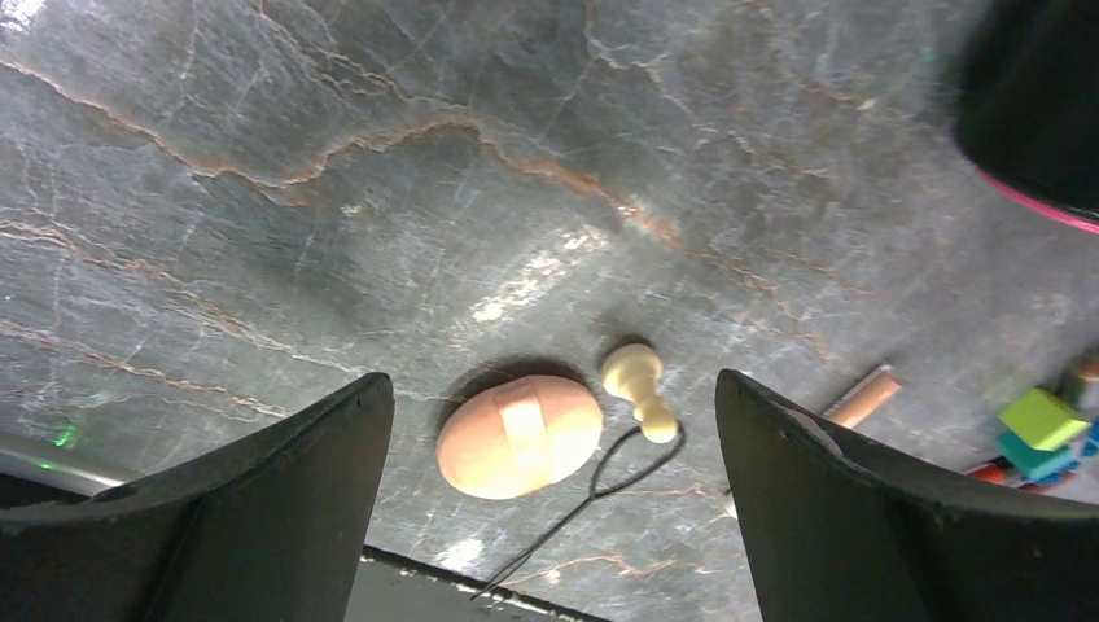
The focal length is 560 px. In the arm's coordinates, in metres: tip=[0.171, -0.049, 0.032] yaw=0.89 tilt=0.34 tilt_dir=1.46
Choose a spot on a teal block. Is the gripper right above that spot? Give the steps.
Teal block: pixel (1040, 463)
Going straight down, the gripper lands at: (525, 318)
Gap right in the picture ≈ 0.305 m
Gap up in the picture ≈ -0.172 m
Picture right, in the arm's axes = (cos(yaw), sin(yaw)) = (cos(0.89), sin(0.89)) = (0.629, 0.777)
Picture up, in the arm's axes = (-sin(yaw), cos(yaw)) = (-0.777, 0.629)
Move = gap right * picture right + gap up * picture up = 0.305 * (0.629, 0.777) + (-0.172) * (-0.777, 0.629) = (0.325, 0.129) m
Target = tip + move = (0.171, -0.049) + (0.325, 0.129) = (0.496, 0.080) m
Length of the move = sqrt(0.325^2 + 0.129^2) = 0.350 m
Lined up (within 0.02 m)? 0.350 >= 0.02, so no
